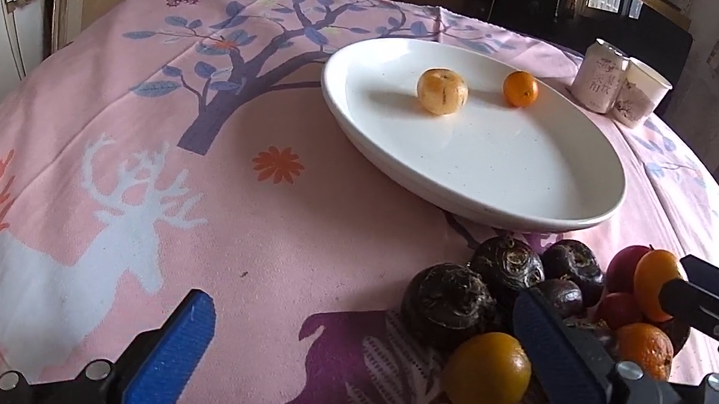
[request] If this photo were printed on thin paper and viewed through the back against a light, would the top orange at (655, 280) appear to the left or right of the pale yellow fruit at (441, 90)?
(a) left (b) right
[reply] (a) left
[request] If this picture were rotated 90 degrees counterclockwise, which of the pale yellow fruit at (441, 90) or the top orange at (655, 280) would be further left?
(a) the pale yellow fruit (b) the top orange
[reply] (a) the pale yellow fruit
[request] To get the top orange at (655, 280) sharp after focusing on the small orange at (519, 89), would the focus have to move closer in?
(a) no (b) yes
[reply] (b) yes
